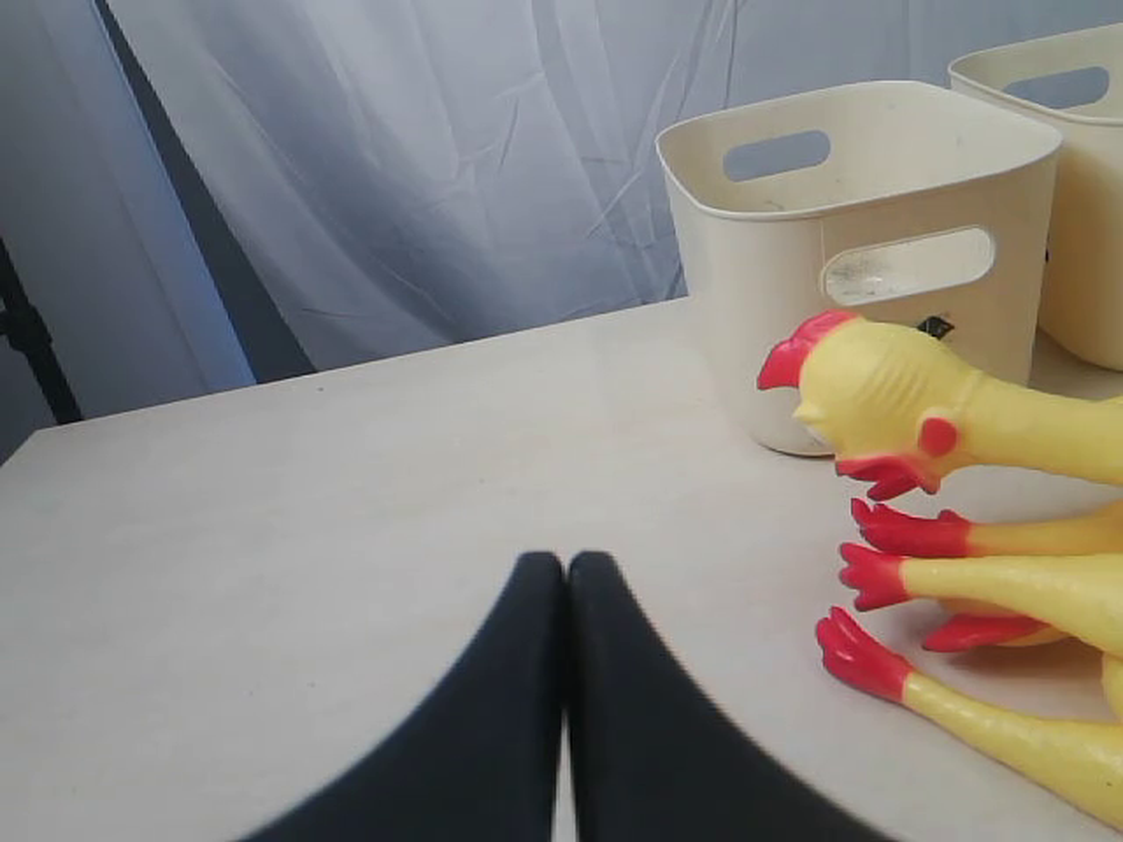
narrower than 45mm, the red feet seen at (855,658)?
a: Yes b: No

a

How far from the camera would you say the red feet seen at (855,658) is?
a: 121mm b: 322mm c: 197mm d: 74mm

b

